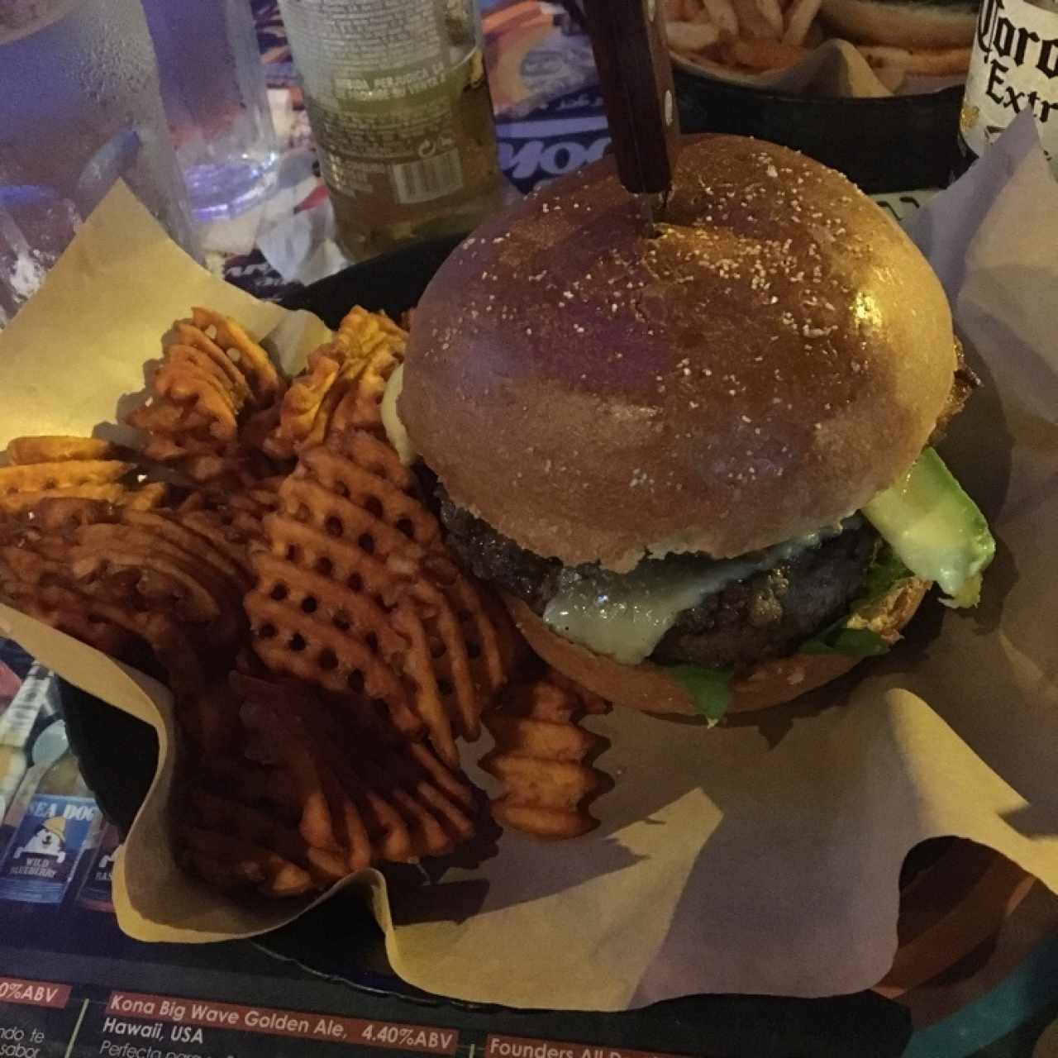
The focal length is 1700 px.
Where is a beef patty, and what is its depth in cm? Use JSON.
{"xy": [713, 618], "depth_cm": 35.9}
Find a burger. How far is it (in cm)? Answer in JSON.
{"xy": [693, 427], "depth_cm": 33.1}
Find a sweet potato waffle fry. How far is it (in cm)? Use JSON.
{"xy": [376, 596], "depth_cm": 37.9}
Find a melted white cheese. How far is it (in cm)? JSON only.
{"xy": [652, 597], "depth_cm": 36.0}
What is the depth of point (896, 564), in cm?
36.8
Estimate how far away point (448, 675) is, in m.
0.375
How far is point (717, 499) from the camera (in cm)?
33.6
